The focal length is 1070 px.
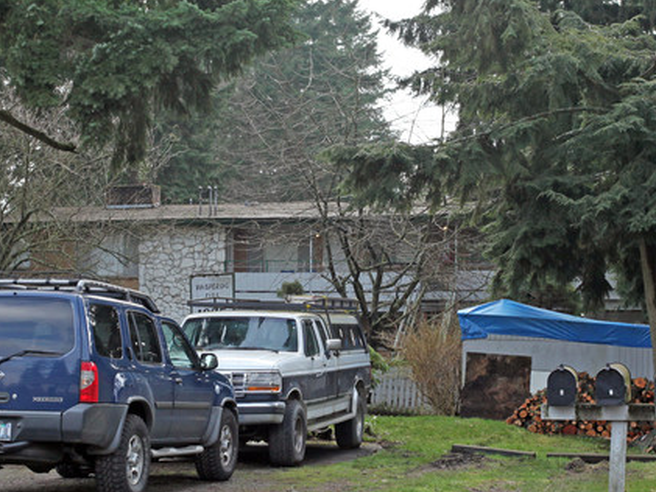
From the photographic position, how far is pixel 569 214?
726 inches

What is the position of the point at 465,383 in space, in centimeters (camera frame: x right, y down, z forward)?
(317, 319, 2470)

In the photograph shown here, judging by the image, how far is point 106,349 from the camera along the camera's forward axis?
10.2 metres

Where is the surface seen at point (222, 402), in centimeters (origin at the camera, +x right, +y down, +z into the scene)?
(-126, 186, 1274)

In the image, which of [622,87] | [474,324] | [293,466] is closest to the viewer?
[293,466]

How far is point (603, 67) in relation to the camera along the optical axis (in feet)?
61.2

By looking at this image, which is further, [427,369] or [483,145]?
[427,369]

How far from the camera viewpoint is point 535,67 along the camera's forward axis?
17.3 m

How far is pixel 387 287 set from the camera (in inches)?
1139

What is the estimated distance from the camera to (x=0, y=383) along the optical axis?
9751mm

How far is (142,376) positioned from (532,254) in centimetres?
1043

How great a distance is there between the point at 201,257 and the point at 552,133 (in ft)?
69.6

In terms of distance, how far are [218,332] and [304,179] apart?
14.7 metres

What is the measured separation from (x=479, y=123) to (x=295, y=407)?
6724mm

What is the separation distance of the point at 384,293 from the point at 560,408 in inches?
991

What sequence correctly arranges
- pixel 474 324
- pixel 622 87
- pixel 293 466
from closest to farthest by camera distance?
1. pixel 293 466
2. pixel 622 87
3. pixel 474 324

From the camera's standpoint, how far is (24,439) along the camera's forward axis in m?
9.69

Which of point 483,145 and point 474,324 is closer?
point 483,145

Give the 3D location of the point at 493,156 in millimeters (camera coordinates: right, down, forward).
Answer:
(2811, -1524, 18241)

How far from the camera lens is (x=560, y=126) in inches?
738

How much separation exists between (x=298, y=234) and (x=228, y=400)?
18.4 meters

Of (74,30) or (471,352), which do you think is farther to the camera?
(471,352)

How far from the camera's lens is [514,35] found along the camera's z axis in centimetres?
1767
